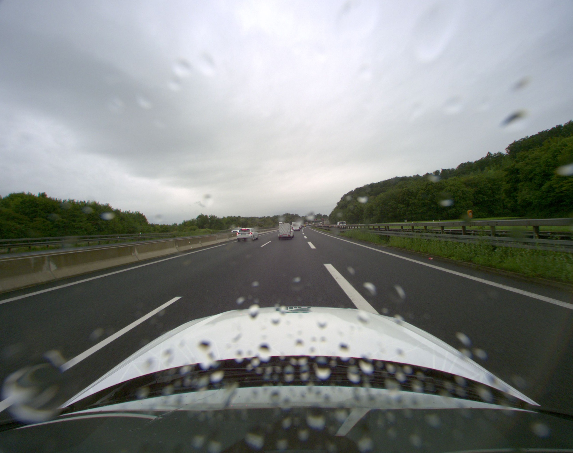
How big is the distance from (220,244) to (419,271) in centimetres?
1721

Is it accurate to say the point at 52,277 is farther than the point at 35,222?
No

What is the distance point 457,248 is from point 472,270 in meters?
1.99

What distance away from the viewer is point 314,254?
11.1 meters

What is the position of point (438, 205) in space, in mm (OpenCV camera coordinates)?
(52455, -6750, 75874)

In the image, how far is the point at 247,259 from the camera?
1006 centimetres

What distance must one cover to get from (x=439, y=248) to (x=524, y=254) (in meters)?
3.54

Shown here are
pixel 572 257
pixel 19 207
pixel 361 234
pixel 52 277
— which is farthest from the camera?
pixel 19 207

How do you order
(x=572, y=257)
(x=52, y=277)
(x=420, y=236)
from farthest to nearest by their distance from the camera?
(x=420, y=236), (x=52, y=277), (x=572, y=257)

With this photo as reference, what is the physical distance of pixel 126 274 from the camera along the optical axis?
7.42 m

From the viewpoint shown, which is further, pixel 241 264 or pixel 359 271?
pixel 241 264

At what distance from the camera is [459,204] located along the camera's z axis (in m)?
68.9

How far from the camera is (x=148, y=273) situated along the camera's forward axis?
7.52m

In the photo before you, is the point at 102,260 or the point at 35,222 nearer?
the point at 102,260

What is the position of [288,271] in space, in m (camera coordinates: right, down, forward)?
(-0.07, 1.54, 7.23)

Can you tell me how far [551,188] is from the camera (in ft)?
98.6

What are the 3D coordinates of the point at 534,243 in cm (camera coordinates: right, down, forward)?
(657, 48, 577)

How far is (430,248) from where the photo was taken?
403 inches

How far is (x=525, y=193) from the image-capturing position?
3484 centimetres

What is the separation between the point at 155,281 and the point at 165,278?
464mm

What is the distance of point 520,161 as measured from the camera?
38.3 metres

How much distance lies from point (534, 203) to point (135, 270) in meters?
51.3

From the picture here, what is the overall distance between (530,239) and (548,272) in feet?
4.31
